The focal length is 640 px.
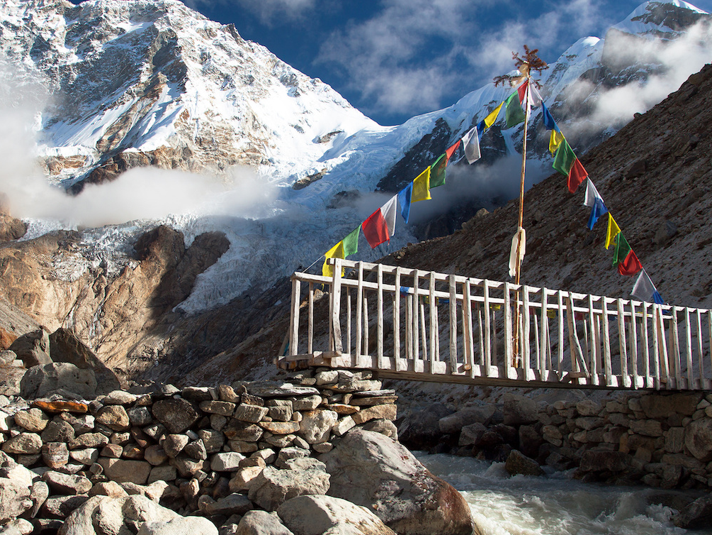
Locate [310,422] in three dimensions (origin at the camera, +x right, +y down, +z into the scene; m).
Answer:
(-0.57, 1.88, 7.87)

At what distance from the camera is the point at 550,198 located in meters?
33.5

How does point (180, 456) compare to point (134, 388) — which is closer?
point (180, 456)

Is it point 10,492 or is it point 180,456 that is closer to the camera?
point 10,492

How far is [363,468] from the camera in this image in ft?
24.7

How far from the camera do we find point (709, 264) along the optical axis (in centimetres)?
2038

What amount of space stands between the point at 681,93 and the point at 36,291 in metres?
57.1

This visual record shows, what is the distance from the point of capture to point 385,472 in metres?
7.45

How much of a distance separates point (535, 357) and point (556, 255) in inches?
310

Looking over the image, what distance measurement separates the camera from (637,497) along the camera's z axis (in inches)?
440

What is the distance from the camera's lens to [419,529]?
7198mm

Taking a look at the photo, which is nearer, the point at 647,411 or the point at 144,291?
the point at 647,411

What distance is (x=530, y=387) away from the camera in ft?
37.4

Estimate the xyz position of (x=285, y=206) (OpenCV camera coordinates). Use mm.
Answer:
(-8747, -7459, 78206)

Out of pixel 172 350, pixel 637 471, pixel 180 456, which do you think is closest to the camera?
pixel 180 456

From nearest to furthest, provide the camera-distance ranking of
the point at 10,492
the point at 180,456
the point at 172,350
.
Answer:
the point at 10,492 → the point at 180,456 → the point at 172,350

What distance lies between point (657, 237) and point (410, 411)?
11693mm

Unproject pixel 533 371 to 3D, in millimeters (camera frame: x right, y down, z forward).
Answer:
(2723, 1608, 10429)

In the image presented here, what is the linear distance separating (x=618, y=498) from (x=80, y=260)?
6525 centimetres

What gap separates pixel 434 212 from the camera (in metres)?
72.6

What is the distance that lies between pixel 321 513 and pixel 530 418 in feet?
33.7

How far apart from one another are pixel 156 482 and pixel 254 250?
6358cm

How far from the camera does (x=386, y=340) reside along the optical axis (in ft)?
105
